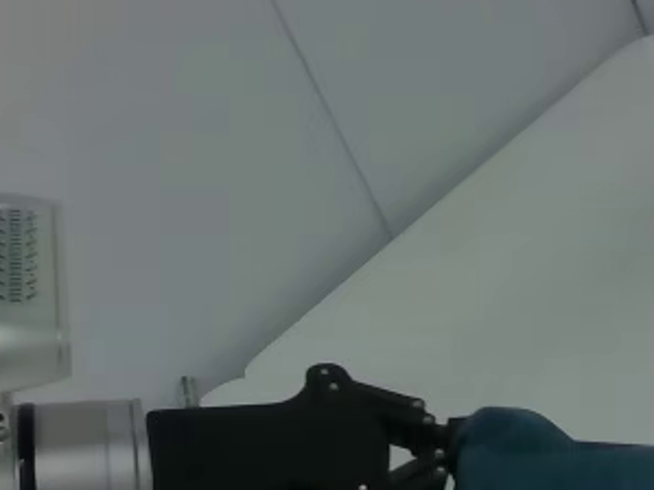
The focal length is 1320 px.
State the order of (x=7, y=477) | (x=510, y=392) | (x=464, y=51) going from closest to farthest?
(x=7, y=477) < (x=510, y=392) < (x=464, y=51)

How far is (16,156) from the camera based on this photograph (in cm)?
99.1

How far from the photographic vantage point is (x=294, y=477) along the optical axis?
21.69 inches

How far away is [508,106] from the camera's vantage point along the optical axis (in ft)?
4.203

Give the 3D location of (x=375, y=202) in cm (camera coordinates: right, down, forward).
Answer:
(4.3, -3.8, 119.3)

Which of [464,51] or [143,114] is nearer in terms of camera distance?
[143,114]

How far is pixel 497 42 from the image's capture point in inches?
49.86

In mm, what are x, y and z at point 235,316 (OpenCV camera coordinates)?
(-77, 60, 1113)

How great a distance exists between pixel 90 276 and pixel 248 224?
0.151 m

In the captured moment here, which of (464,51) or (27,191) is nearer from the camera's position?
(27,191)

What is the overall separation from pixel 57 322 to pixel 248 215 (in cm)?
60.4

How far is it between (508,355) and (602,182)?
252mm

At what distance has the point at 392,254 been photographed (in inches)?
45.29

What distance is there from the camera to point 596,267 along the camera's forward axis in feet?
3.020

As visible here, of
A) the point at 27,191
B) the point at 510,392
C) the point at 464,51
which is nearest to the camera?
the point at 510,392

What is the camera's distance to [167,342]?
107.7 centimetres

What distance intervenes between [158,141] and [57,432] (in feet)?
1.804

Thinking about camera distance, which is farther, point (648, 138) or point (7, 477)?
point (648, 138)

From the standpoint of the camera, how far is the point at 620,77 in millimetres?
1284

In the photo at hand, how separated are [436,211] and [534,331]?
0.332 meters

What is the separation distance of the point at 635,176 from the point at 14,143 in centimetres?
47.5

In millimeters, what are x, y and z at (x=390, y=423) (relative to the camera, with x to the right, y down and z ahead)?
(28, 79, 581)

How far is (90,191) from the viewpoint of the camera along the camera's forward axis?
3.377 feet
